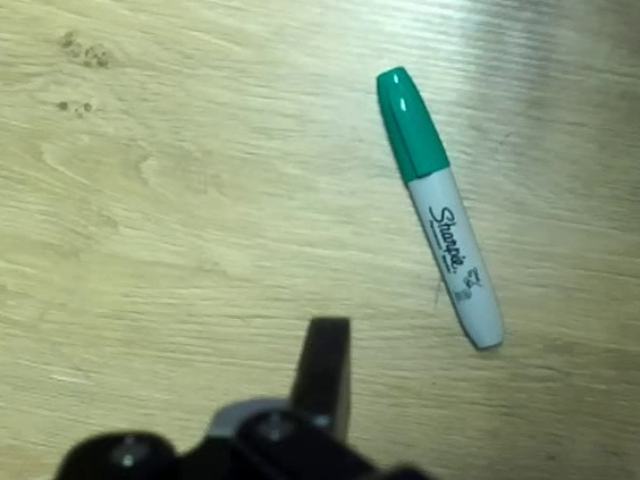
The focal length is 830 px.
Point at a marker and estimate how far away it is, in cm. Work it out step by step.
Location: (421, 158)
Edge pixels: (387, 72), (495, 346)
Apparent span = sqrt((495 - 387)**2 + (346 - 72)**2) = 295 px
Actual span ~ 14.0 cm
Distance = focal length * actual span / apparent span = 830 * 14.0 / 295 = 39.4 cm
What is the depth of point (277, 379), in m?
0.425
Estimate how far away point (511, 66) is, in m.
0.393
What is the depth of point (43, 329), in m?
0.426
